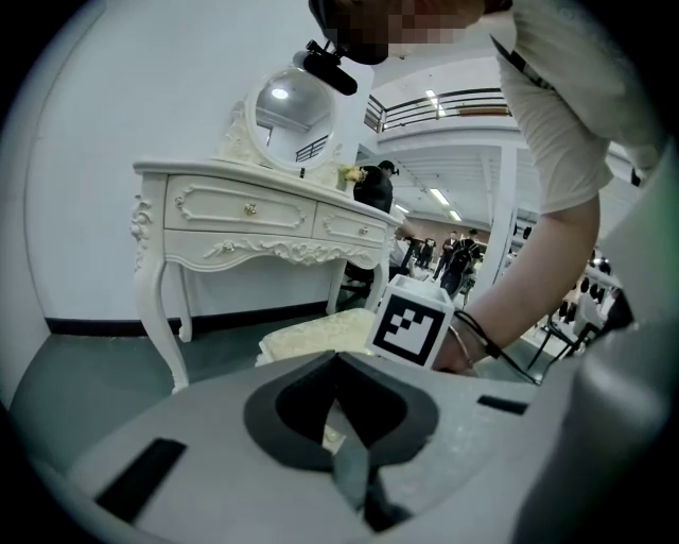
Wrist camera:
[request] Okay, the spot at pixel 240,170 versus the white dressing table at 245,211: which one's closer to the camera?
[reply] The spot at pixel 240,170.
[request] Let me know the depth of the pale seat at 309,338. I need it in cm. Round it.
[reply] 34 centimetres.
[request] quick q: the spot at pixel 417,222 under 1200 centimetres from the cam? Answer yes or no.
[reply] Yes.
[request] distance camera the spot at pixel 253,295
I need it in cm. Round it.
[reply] 88 centimetres.
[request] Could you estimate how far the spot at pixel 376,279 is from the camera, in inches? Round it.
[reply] 35 inches.
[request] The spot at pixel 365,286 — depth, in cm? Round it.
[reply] 150 centimetres.
